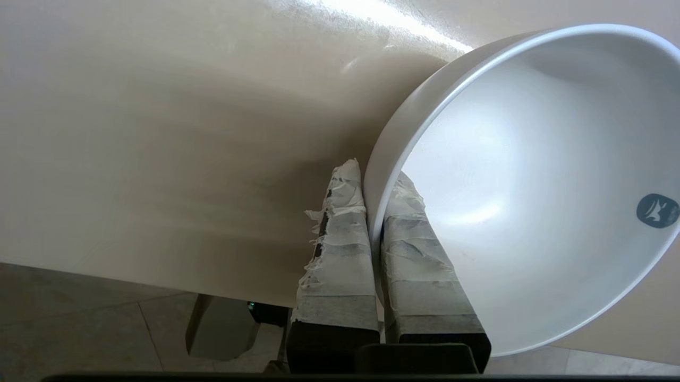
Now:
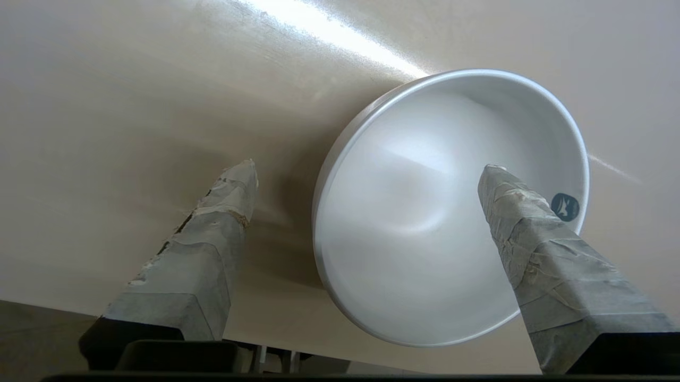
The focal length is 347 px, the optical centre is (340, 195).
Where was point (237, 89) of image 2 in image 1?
[245, 16]
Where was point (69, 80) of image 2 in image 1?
[56, 14]
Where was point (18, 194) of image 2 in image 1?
[18, 150]
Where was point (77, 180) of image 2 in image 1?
[79, 132]
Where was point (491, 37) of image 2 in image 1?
out of view
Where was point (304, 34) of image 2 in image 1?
out of view
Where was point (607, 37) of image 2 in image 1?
out of view
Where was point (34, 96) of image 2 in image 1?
[19, 35]
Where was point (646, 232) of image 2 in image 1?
out of view
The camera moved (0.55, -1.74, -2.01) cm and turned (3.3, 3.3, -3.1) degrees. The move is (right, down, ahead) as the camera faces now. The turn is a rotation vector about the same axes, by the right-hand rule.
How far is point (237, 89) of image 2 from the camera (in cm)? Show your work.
Match in image 1: (245, 16)
Lens distortion: small
Without the rotation = (245, 16) rotated by (-3.3, -3.3, 3.1) degrees = (235, 33)
Disparity in y = 33 - 89 = -56 px
Pixels from centre = 33 - 195 = -162 px
Depth = (focal length × move down - pixels from centre × move ahead) / disparity = (347 × (-1.74) - (-162) × (-2.01)) / (-56) = (-603.78 - 325.62) / (-56) = -929.4 / (-56) = 16.6 cm
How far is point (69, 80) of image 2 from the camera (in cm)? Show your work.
Match in image 1: (56, 14)
Lens distortion: small
Without the rotation = (56, 14) rotated by (-3.3, -3.3, 3.1) degrees = (40, 15)
Disparity in y = 15 - 80 = -65 px
Pixels from centre = 15 - 195 = -180 px
Depth = (focal length × move down - pixels from centre × move ahead) / disparity = (347 × (-1.74) - (-180) × (-2.01)) / (-65) = (-603.78 - 361.8) / (-65) = -965.58 / (-65) = 14.9 cm
